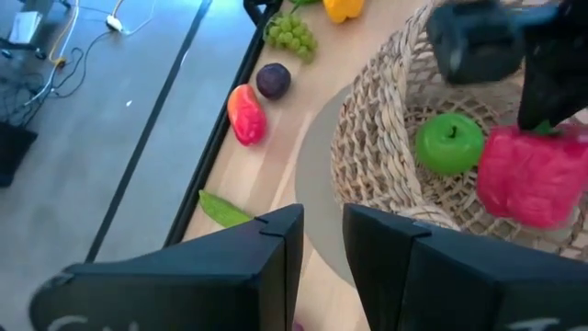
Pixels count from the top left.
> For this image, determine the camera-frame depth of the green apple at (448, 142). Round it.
36 cm from the camera.
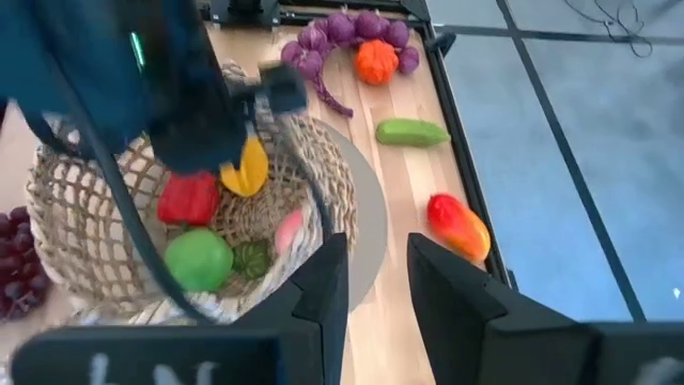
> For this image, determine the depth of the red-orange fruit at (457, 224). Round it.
53 cm from the camera.
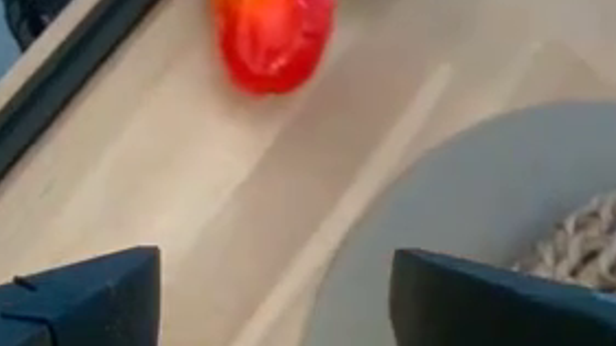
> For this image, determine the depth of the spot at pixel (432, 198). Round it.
40 cm from the camera.
